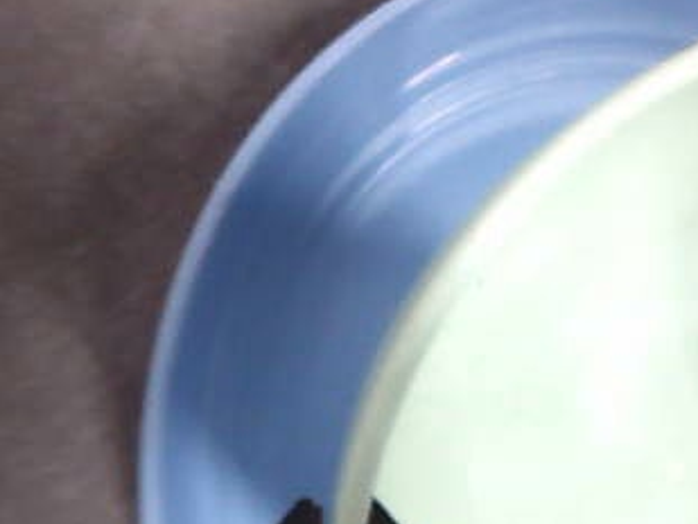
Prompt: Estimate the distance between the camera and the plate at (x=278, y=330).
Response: Around 19.0 cm.

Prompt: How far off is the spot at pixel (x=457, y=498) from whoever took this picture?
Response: 15.7 cm.

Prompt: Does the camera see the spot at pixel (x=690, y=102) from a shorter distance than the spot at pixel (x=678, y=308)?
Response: Yes.

